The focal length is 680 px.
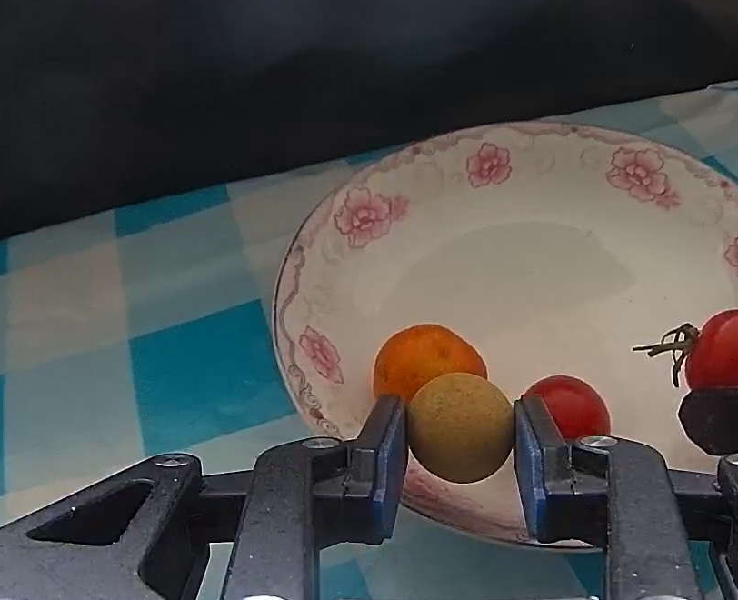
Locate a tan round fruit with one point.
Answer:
[460, 429]

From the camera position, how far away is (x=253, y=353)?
24.0 cm

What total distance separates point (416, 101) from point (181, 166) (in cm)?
10.9

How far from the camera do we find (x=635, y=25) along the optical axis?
0.287 metres

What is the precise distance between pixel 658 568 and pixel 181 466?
69 mm

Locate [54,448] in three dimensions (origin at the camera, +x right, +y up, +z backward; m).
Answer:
(-0.111, -0.052, -0.216)

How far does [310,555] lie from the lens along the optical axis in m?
0.079

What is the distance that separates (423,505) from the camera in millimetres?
159

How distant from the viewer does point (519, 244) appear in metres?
0.253

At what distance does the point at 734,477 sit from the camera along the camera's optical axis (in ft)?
0.283

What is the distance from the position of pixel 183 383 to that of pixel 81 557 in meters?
0.164

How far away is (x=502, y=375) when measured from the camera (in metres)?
0.216

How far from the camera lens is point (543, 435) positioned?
4.66 inches

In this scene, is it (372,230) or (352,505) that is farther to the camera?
(372,230)

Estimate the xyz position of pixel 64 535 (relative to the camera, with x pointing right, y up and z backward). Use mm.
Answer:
(-43, -33, -84)

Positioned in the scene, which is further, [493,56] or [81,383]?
[493,56]

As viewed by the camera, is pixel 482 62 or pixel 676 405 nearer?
pixel 676 405

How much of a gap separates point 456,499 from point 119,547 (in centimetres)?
11.1
